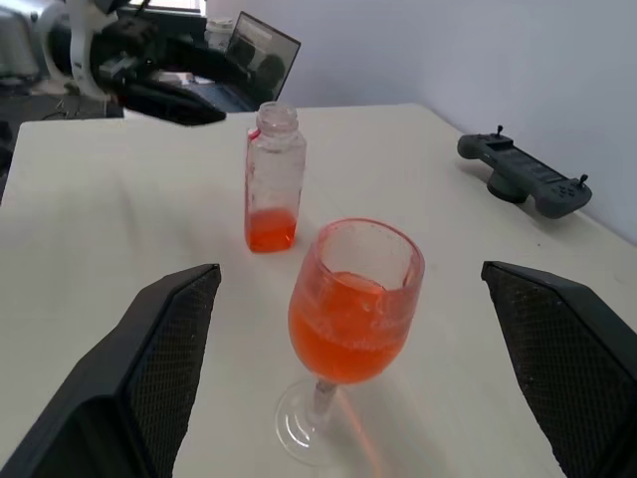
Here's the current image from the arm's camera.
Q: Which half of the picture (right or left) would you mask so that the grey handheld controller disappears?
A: right
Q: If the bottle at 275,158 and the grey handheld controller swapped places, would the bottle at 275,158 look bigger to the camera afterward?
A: no
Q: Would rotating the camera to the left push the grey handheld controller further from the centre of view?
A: yes
